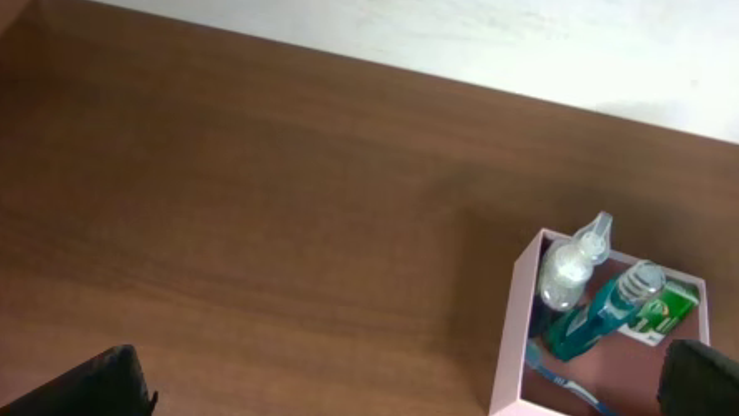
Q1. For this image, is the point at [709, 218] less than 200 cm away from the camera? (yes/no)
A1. Yes

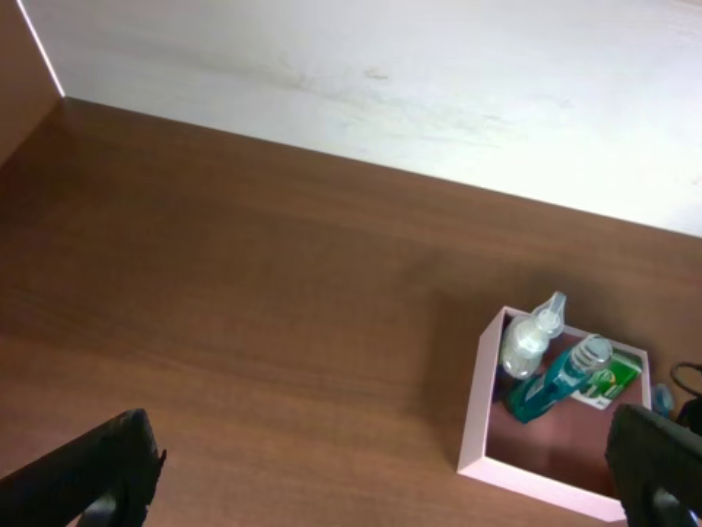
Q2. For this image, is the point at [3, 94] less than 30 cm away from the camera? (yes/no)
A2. No

